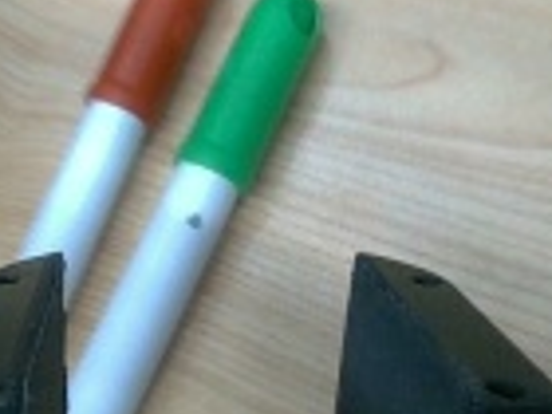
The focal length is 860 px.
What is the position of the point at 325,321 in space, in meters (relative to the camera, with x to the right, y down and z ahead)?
(0.009, 0.023, 0.177)

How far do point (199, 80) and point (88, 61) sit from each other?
0.099 feet

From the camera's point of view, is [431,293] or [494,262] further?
[494,262]

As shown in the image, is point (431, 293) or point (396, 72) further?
point (396, 72)

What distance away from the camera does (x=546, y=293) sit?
6.79 inches

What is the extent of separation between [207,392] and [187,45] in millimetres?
79

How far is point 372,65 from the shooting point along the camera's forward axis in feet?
0.648

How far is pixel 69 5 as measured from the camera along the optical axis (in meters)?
0.220

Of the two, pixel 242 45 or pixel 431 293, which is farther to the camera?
pixel 242 45

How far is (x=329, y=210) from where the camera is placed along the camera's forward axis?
18.6cm

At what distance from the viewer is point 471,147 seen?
0.611 ft

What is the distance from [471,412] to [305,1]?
0.135 meters

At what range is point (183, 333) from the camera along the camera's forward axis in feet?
0.596

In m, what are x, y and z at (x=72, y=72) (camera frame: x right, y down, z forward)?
(-0.051, -0.033, 0.212)

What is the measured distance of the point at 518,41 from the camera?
7.61 inches

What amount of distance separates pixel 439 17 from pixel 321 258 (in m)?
0.059

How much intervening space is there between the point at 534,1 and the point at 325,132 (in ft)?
0.165

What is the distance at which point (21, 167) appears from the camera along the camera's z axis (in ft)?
0.670

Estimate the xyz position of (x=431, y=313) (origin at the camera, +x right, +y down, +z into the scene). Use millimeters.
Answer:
(15, 11, 89)

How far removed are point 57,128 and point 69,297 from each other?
1.83 inches

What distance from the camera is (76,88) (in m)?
0.210
